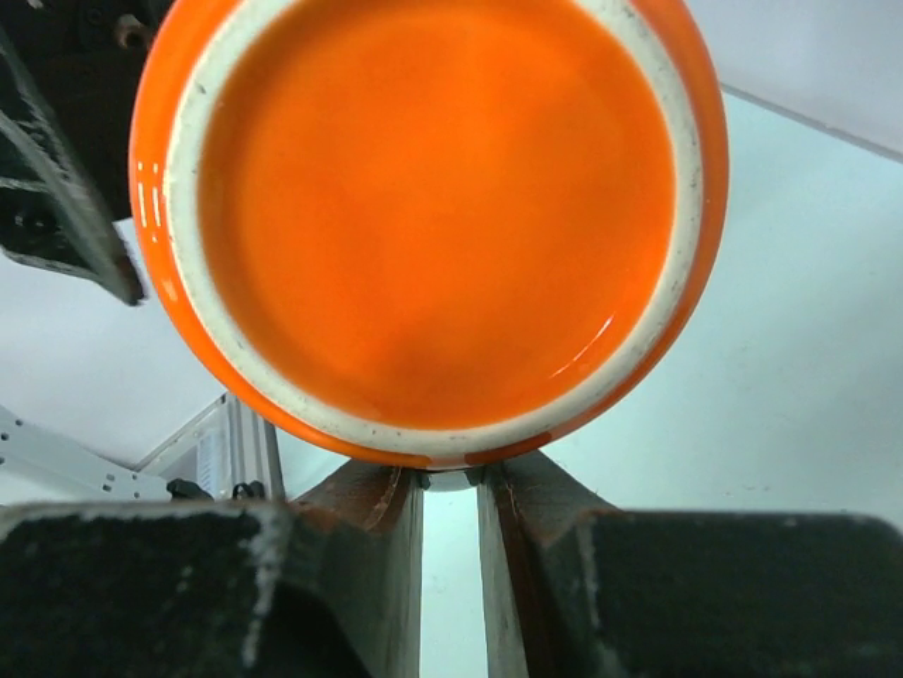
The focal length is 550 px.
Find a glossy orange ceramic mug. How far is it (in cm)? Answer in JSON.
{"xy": [428, 219], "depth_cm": 8.1}
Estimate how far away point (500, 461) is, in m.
0.10
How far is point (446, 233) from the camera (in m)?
0.08
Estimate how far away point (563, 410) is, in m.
0.09
